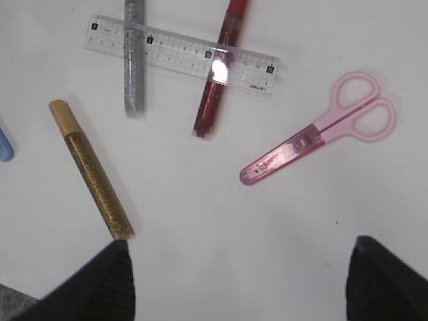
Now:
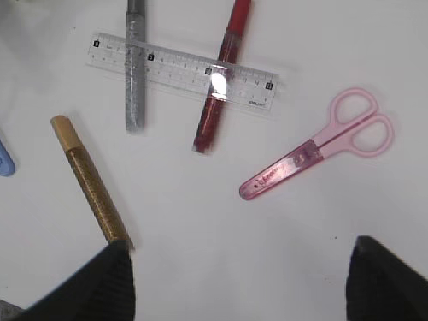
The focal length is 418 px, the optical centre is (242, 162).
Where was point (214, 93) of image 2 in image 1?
[214, 77]
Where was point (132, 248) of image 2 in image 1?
[133, 235]
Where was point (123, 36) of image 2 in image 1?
[121, 18]
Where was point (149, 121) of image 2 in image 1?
[148, 105]
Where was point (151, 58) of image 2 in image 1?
[150, 41]
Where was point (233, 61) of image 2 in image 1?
[234, 44]
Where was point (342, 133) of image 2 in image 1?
[343, 117]
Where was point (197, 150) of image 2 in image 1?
[197, 135]
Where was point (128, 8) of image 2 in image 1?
out of view
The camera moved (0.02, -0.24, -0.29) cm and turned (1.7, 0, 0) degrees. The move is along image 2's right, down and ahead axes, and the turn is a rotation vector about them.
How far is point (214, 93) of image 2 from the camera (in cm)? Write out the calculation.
In image 1: (214, 77)
Lens distortion: small
Without the rotation = (214, 77) rotated by (-1.7, 0, 0) degrees = (214, 90)
Disparity in y = 90 - 93 = -3 px, too small to triangulate
Depth ≈ 32.6 cm
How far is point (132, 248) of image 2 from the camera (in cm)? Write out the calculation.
In image 1: (133, 235)
Lens distortion: small
Without the rotation = (133, 235) rotated by (-1.7, 0, 0) degrees = (132, 248)
Disparity in x = 132 - 132 = 0 px, too small to triangulate
Depth ≈ 34.2 cm
